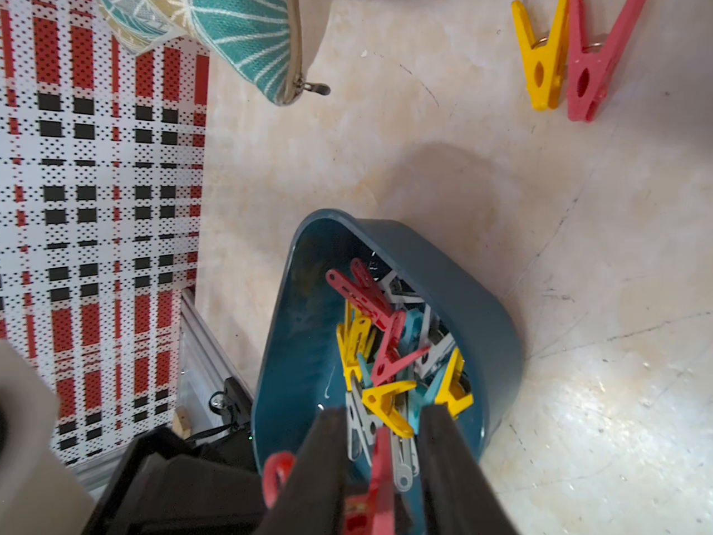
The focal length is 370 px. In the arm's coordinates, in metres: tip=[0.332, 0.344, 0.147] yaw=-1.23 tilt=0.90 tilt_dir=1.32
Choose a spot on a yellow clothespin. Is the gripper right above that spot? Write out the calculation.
Yellow clothespin: at (543, 51)
Spot straight below the gripper: (581, 333)
Error right in the picture ≈ -0.012 m
Error up in the picture ≈ 0.128 m
Picture right, in the arm's axes = (cos(yaw), sin(yaw)) = (cos(-1.23), sin(-1.23)) = (0.334, -0.942)
Picture up, in the arm's axes = (-sin(yaw), cos(yaw)) = (0.942, 0.334)
Move = error right × picture right + error up × picture up = -0.012 × (0.334, -0.942) + 0.128 × (0.942, 0.334) = (0.117, 0.054) m
Target = tip + move = (0.332, 0.344) + (0.117, 0.054) = (0.449, 0.398) m
Length of the move = √(0.117² + 0.054²) = 0.129 m
Lined up (within 0.02 m)? 0.129 ≥ 0.02, so no
